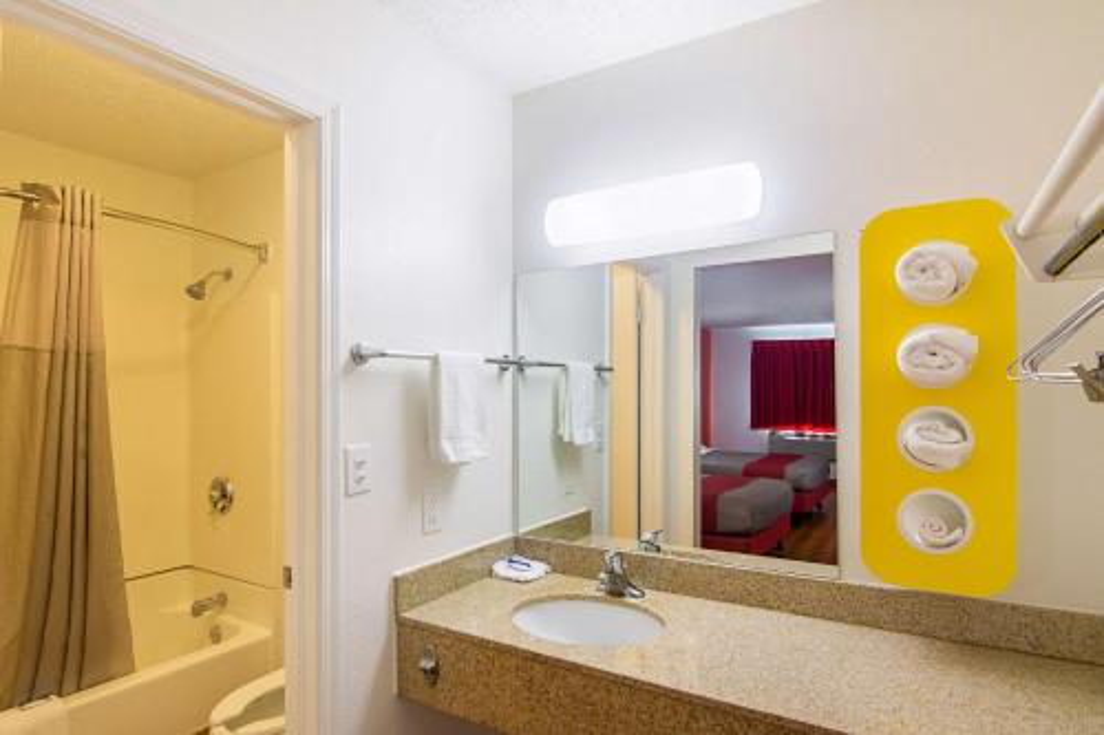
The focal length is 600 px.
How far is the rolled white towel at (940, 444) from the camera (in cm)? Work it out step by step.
Edge pixels: (900, 444), (973, 444)
True size: about 14.9 cm
Size in pixels = 973 - 900 = 73 px
Distance from the camera = focal length * true size / size in pixels = 600 * 14.9 / 73 = 122.5 cm
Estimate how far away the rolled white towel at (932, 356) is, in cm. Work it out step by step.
Edge pixels: (895, 356), (977, 356)
True size: about 16.6 cm
Size in pixels = 977 - 895 = 82 px
Distance from the camera = focal length * true size / size in pixels = 600 * 16.6 / 82 = 121.5 cm
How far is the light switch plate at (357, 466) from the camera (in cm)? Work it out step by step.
Edge pixels: (357, 443), (358, 495)
True size: about 12.5 cm
Size in pixels = sqrt((358 - 357)^2 + (495 - 443)^2) = 52 px
Distance from the camera = focal length * true size / size in pixels = 600 * 12.5 / 52 = 144.2 cm
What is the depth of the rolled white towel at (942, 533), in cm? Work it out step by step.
Edge pixels: (916, 533), (967, 533)
True size: about 10.4 cm
Size in pixels = 967 - 916 = 51 px
Distance from the camera = focal length * true size / size in pixels = 600 * 10.4 / 51 = 122.4 cm
